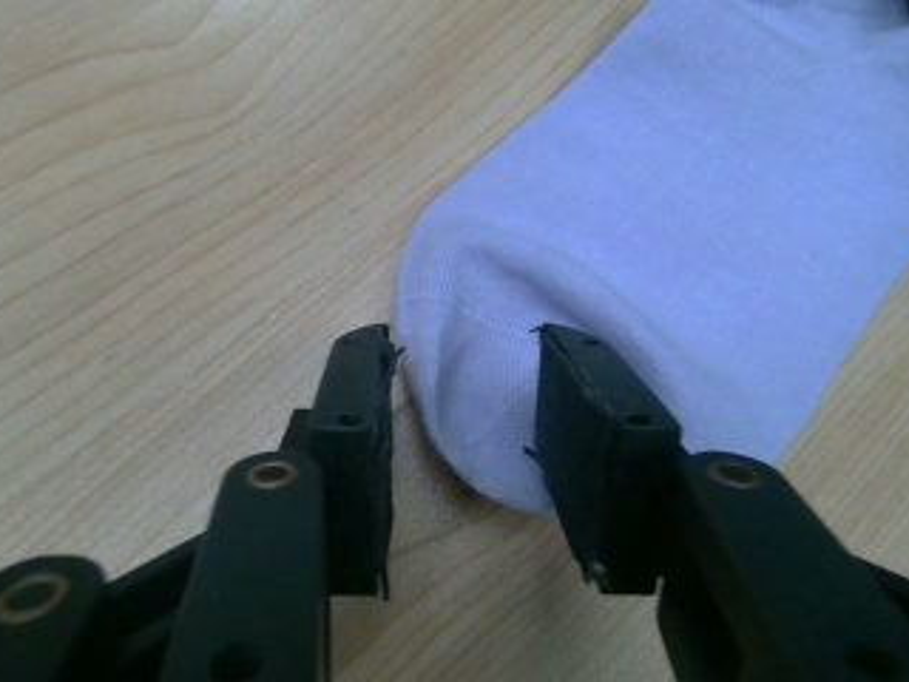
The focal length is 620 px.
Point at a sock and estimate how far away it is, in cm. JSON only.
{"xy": [700, 217], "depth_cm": 13.2}
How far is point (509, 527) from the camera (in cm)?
10.9
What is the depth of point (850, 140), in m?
0.141
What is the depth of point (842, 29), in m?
0.153
